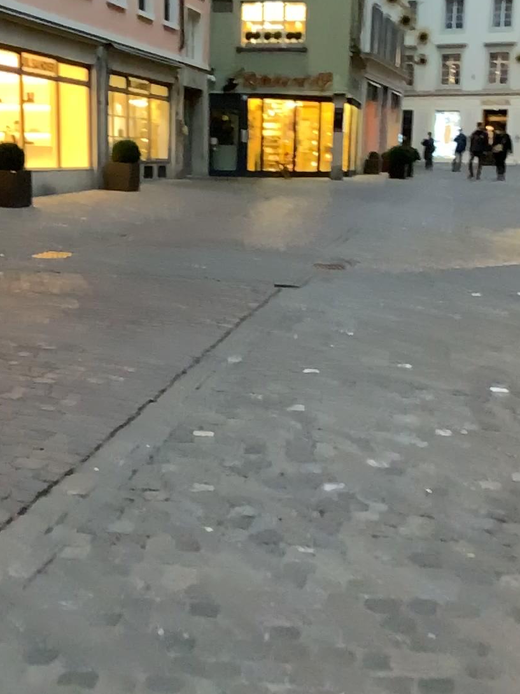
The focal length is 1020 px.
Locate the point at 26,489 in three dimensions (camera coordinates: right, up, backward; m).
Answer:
(-0.85, -0.52, -3.71)

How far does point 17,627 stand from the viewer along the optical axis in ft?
8.74

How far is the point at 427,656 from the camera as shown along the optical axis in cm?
254

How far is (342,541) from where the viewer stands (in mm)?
3276

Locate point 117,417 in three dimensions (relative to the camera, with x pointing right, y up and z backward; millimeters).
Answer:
(-657, -324, -4671)

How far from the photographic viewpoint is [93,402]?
16.0 feet

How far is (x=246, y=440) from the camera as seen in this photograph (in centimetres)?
437

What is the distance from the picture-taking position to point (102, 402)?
4.89 meters

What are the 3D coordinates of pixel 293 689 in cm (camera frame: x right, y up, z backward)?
(8, -80, -237)

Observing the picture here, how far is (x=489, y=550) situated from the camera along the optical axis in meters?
3.20

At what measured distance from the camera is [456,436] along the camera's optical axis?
4.45 meters

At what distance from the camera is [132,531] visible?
3346mm
